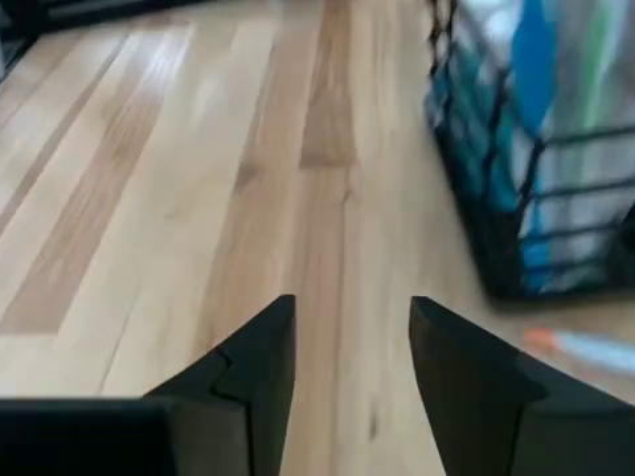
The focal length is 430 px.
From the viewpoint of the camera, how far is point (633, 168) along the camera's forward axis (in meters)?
0.136

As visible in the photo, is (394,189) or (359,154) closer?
(394,189)

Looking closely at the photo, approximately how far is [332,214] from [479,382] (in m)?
0.190

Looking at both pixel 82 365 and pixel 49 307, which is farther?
pixel 49 307

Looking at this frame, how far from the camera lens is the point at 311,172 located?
279 millimetres

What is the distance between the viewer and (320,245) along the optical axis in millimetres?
242

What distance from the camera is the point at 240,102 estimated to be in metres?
0.347

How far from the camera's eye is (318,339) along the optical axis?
20.7 centimetres

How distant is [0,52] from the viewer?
1.553 ft

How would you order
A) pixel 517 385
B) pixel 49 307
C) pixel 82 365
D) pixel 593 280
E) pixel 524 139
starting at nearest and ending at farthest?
1. pixel 517 385
2. pixel 524 139
3. pixel 593 280
4. pixel 82 365
5. pixel 49 307

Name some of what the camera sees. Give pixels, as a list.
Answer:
- small black wire-mesh caddy (564, 171)

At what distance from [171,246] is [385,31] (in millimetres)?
256

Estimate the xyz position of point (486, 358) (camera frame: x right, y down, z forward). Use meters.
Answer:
(0.028, 0.020, 0.070)

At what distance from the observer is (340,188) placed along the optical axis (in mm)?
265

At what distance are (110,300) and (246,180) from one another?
0.112 m

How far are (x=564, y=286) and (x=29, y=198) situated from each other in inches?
14.22

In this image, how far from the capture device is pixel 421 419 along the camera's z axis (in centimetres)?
17.6

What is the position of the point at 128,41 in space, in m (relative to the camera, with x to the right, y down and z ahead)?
(-0.205, -0.214, 0.461)
